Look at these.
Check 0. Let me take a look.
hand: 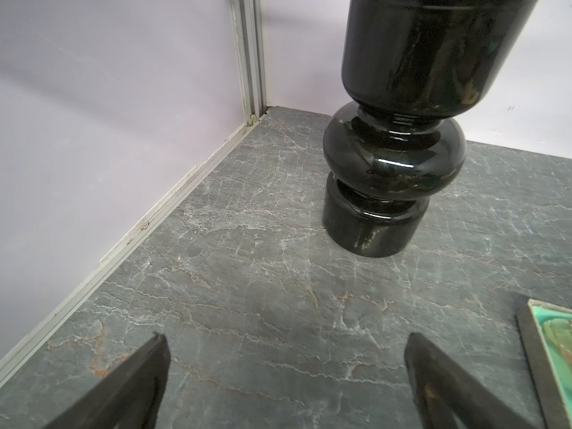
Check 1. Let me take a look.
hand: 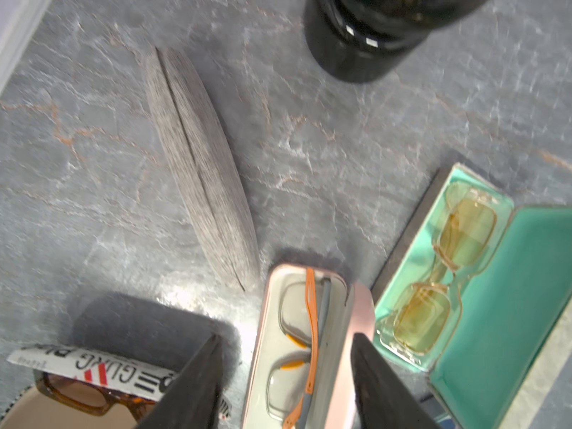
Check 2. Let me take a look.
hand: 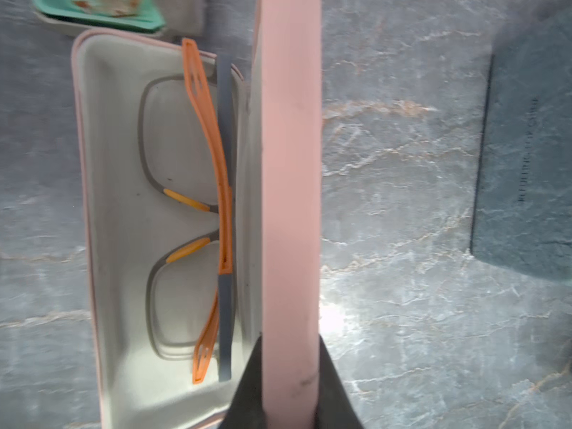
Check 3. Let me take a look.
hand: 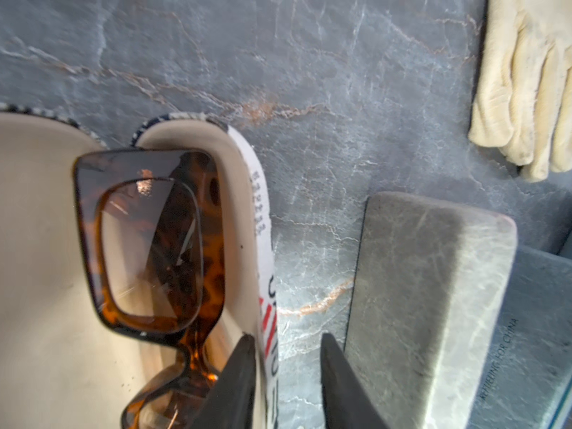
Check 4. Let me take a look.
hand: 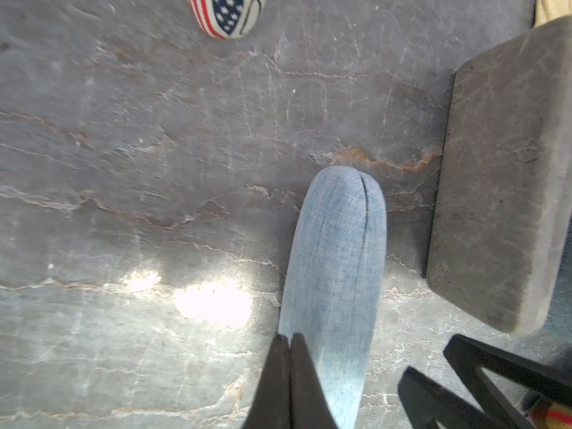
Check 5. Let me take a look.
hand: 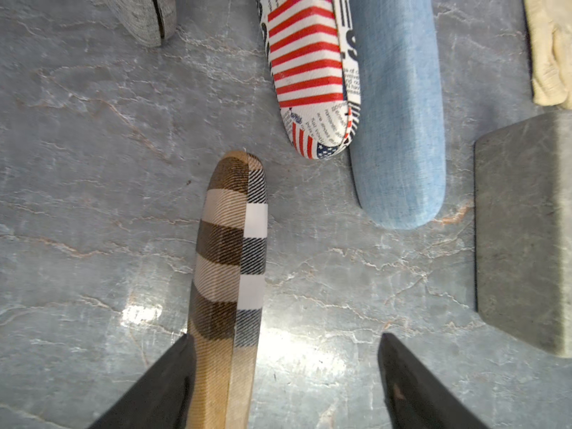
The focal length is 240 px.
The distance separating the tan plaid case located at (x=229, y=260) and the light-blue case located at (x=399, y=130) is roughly 4.7 inches.
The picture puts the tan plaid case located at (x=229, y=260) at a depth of 4.4 inches.
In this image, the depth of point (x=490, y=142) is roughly 8.4 inches.
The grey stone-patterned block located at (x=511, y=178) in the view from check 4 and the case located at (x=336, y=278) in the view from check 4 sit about 4.8 inches from each other.
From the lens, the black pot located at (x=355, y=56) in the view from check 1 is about 6.5 inches away.
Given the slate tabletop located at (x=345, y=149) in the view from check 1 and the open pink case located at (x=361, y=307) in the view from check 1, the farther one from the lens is the slate tabletop.
